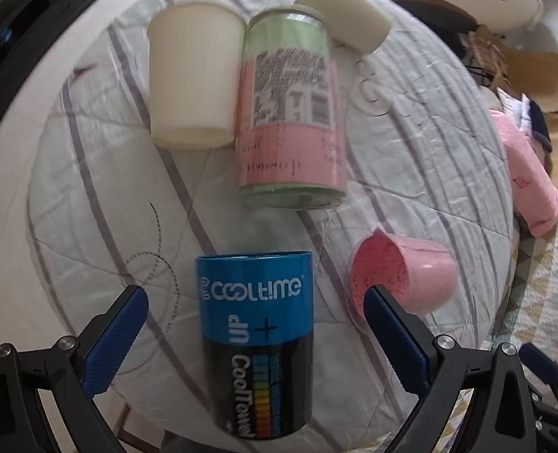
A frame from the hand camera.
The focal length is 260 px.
- the pink cup at column 404, row 276 observed depth: 13.3 cm.
- distance from camera to the white cup at column 194, row 77: 12.2 cm.
- the round quilted table at column 90, row 196 depth estimate: 15.0 cm.
- camera-to-point at column 35, row 216 distance: 13.8 cm.
- nearest to cam (the point at column 92, row 214|the point at column 386, row 100): The point at column 92, row 214.
- closer to viewer the point at column 353, row 337 vs the point at column 437, row 62: The point at column 353, row 337.
